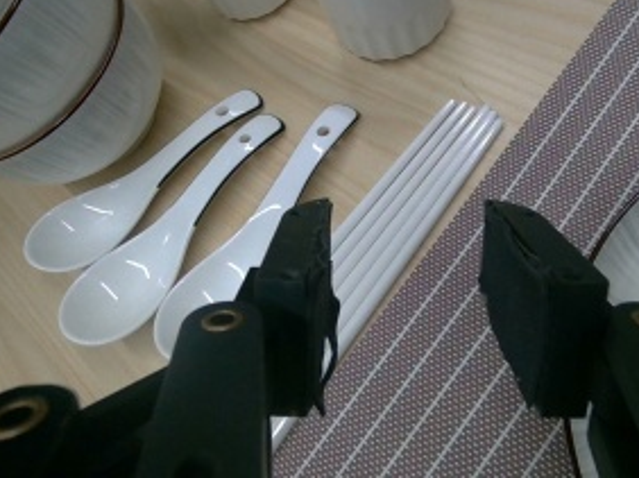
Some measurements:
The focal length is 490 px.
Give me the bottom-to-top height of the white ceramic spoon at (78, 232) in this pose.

0.9 in

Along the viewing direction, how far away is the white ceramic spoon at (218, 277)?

8.4 in

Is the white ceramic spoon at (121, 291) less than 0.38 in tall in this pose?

nope

